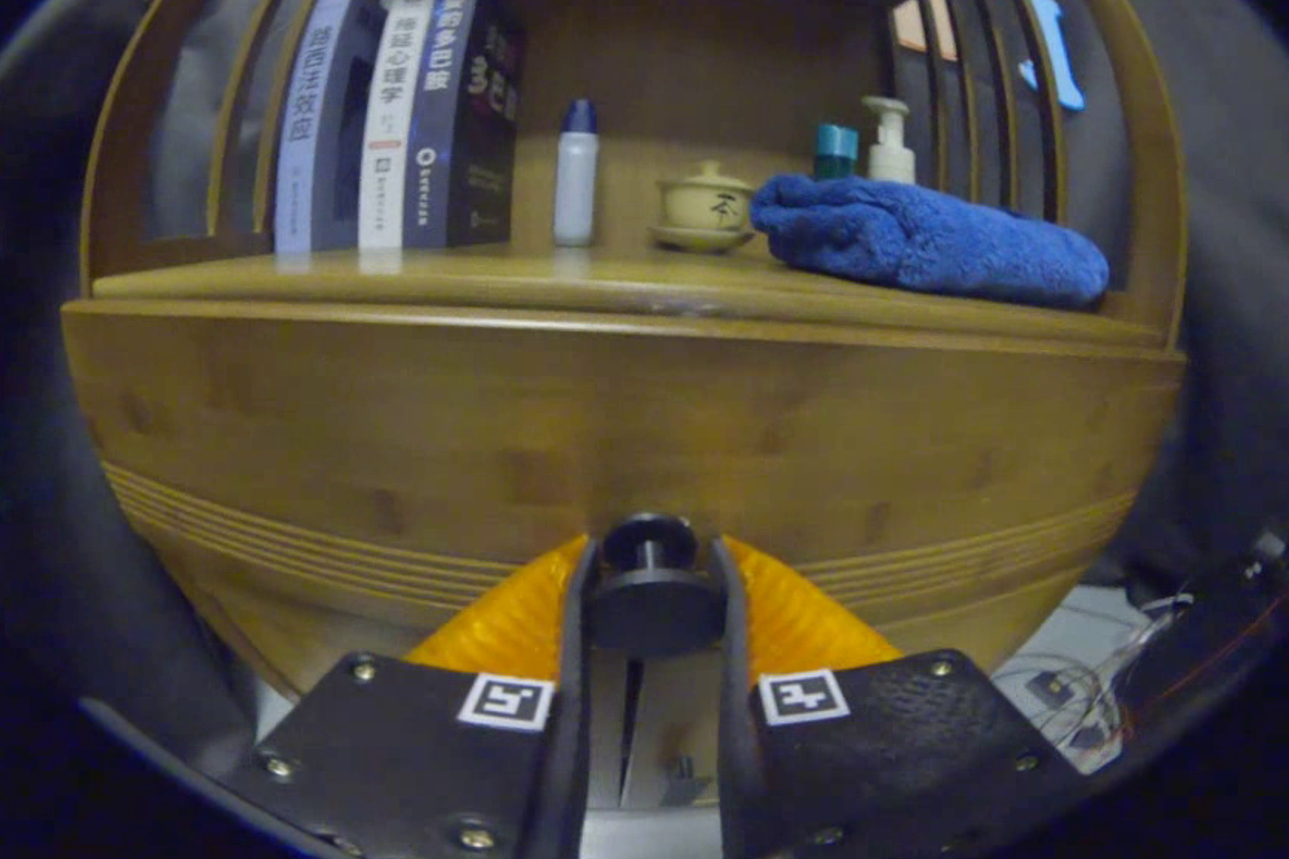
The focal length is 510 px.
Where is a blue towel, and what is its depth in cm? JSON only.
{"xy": [882, 233], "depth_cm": 19.1}
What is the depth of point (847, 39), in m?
0.429
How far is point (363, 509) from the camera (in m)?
0.135
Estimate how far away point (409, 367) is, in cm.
12.3
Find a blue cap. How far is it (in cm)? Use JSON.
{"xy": [834, 136], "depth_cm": 38.5}
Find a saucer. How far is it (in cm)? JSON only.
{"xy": [703, 241], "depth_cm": 36.8}
